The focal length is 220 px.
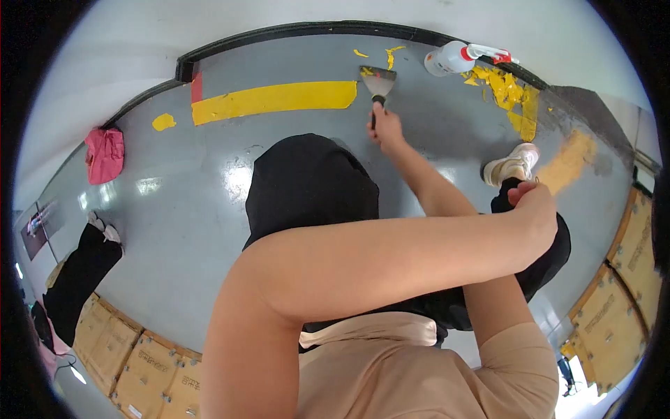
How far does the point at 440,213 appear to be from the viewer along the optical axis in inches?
11.94

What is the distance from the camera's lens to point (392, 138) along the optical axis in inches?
14.59

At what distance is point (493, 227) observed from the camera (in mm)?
116

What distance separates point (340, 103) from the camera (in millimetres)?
491

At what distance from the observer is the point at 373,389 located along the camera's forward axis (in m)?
0.15

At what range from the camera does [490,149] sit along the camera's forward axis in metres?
0.52

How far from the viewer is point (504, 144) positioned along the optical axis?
504 mm

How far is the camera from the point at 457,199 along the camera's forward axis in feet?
0.96

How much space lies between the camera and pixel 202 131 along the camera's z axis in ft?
1.72
